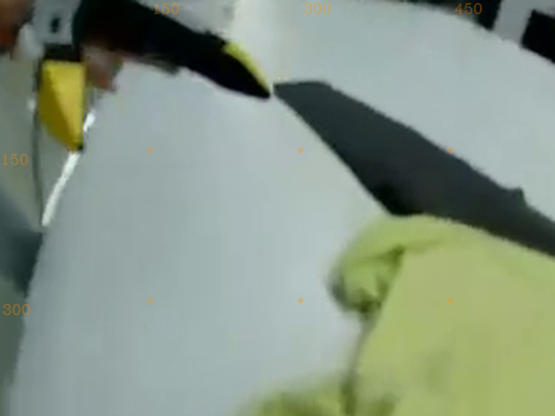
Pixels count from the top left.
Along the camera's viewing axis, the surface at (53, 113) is 170 mm out.
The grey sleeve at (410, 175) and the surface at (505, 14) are 2977 mm apart.
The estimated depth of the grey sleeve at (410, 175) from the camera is 366 mm.
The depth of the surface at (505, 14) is 2468 mm.
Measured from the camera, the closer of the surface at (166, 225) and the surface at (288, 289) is the surface at (288, 289).
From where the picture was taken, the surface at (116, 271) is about 264 mm away.
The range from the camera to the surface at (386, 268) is 259 mm.
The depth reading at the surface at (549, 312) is 227 mm.
